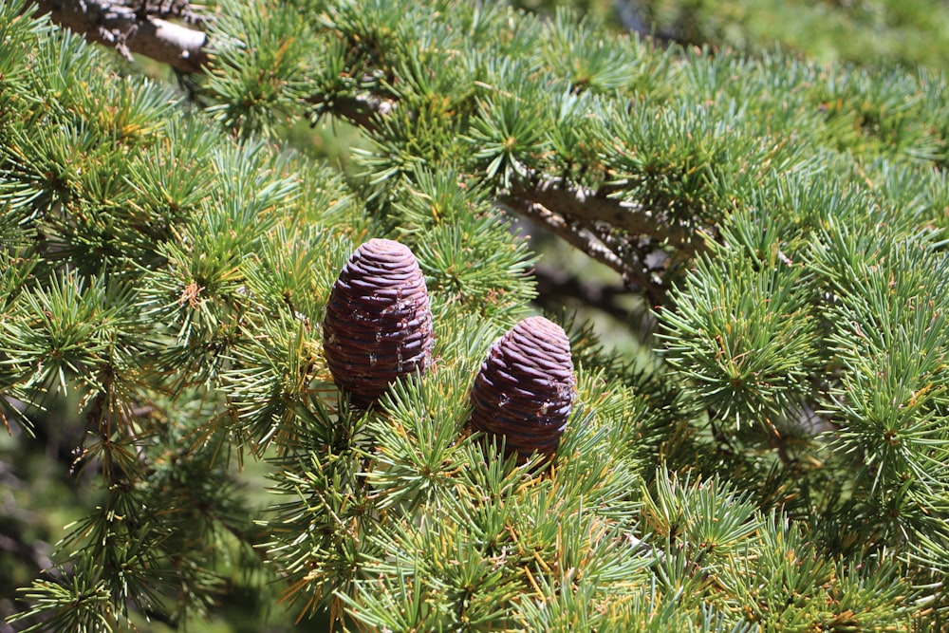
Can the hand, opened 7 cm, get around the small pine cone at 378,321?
Yes

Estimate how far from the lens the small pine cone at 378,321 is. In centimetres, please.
About 51.1 cm from the camera.

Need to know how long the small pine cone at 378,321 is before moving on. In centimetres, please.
Somewhere around 7.8 cm.

